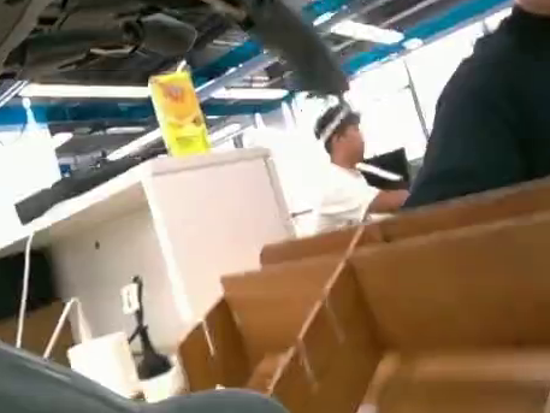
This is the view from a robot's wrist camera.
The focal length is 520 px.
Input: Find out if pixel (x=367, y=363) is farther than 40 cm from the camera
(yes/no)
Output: no
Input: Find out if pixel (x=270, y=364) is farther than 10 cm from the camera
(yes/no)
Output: yes
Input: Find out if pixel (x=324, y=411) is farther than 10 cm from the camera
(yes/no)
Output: yes
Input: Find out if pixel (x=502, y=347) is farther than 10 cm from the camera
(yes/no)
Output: yes
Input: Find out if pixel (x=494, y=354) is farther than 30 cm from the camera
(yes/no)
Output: no
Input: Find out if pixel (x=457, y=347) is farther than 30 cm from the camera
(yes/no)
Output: no
